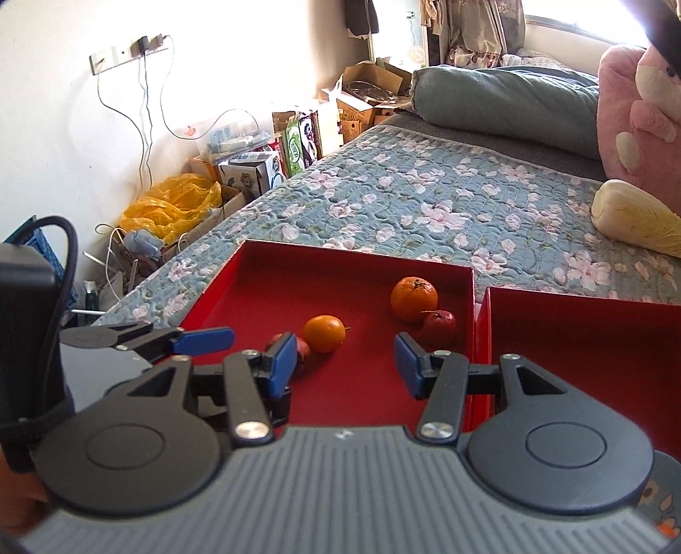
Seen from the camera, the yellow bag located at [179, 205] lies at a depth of 1051 millimetres.
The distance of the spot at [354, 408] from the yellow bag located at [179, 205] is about 1089 millimetres.
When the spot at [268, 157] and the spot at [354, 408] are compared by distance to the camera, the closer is the spot at [354, 408].
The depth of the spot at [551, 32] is 1337 millimetres.
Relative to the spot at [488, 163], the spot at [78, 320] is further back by 249 millimetres.
